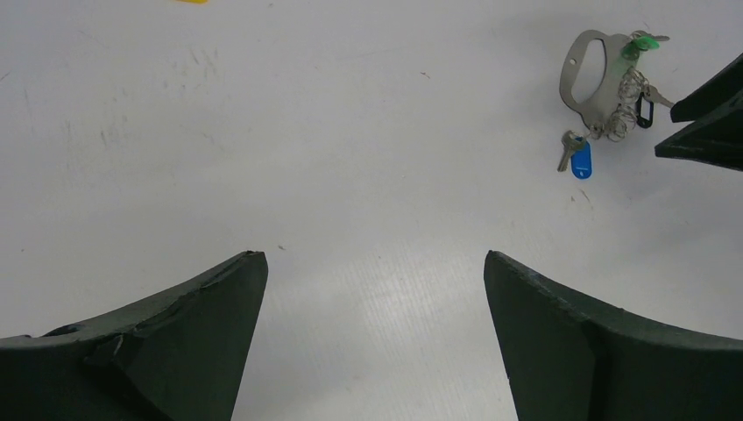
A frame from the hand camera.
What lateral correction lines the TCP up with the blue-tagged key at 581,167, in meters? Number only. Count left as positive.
-0.221
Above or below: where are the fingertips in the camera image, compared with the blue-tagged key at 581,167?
below
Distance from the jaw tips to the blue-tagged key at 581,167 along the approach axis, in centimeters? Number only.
21.9
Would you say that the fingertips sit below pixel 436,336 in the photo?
no
